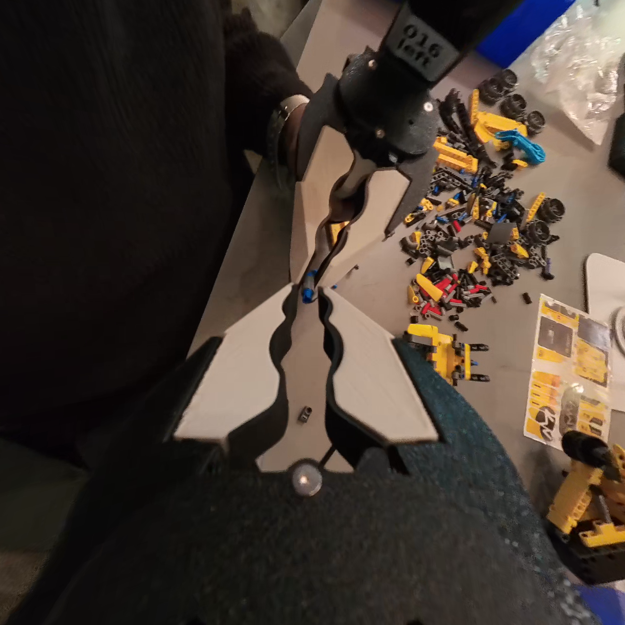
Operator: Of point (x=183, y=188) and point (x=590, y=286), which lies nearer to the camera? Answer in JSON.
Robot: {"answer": "point (x=183, y=188)"}
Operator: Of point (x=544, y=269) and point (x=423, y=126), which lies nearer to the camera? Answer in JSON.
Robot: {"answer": "point (x=423, y=126)"}
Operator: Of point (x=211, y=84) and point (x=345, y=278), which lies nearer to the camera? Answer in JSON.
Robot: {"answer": "point (x=211, y=84)"}
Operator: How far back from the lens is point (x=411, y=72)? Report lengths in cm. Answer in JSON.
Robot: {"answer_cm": 17.0}
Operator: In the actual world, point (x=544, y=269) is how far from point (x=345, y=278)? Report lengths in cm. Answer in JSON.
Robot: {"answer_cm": 29.8}
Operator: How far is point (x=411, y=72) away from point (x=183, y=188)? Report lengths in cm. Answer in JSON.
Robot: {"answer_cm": 18.0}
